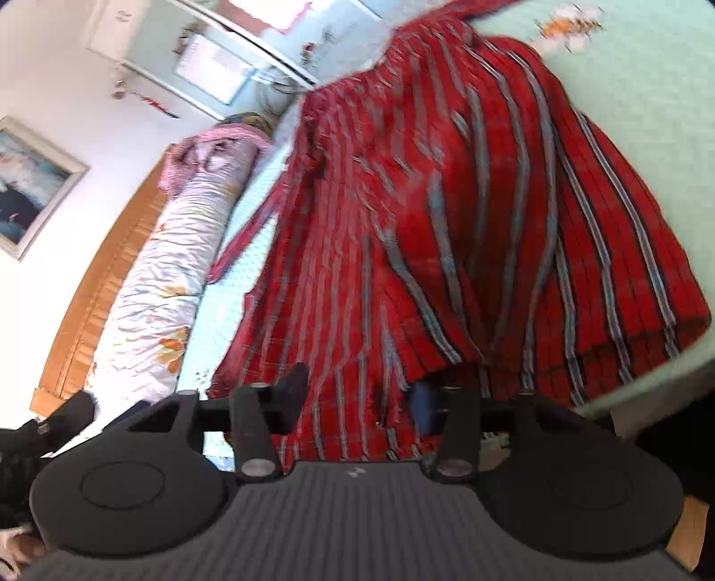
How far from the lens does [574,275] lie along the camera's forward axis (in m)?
0.151

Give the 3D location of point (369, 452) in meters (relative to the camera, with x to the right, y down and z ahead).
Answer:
(0.007, 0.110, 0.215)

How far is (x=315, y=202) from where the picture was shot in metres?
0.510

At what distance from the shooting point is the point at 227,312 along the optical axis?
0.661 m

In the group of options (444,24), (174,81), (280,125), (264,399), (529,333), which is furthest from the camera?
(174,81)

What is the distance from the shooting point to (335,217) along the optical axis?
1.403 ft

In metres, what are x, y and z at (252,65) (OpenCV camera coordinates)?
(-0.823, -1.758, 2.031)

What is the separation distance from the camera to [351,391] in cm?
24.9

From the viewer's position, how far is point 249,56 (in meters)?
1.967

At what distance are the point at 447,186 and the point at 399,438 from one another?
0.157 meters

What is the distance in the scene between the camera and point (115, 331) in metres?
0.796

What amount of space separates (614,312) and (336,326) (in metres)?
0.233

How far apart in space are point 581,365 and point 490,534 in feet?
0.420

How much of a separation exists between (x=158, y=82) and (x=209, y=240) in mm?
2225

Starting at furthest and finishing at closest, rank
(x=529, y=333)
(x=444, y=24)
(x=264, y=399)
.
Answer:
1. (x=444, y=24)
2. (x=529, y=333)
3. (x=264, y=399)

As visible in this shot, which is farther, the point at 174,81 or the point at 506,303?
the point at 174,81

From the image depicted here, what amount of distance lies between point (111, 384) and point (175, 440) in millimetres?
911

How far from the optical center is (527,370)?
6.07 inches

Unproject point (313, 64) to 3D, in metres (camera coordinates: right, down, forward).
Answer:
(-0.342, -1.724, 2.057)

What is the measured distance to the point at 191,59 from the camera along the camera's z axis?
1.913 meters

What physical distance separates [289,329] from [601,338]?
0.321 metres

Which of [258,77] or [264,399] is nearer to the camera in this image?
[264,399]
